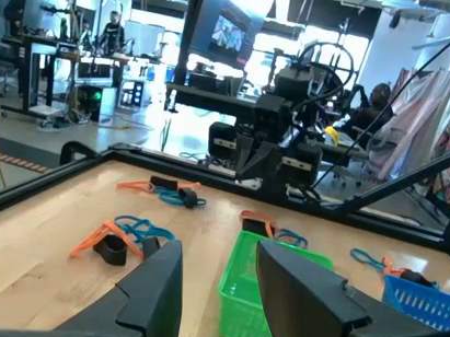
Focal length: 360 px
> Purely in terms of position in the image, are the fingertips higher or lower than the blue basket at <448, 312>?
Higher.
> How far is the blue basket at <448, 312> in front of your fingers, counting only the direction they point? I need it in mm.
Around 239 mm.
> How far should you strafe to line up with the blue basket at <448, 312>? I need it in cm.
Right 28.9 cm.
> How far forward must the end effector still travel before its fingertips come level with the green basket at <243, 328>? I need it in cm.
Around 16.8 cm.
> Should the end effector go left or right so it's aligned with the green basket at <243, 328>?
Right.
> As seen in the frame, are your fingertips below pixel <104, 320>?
No.
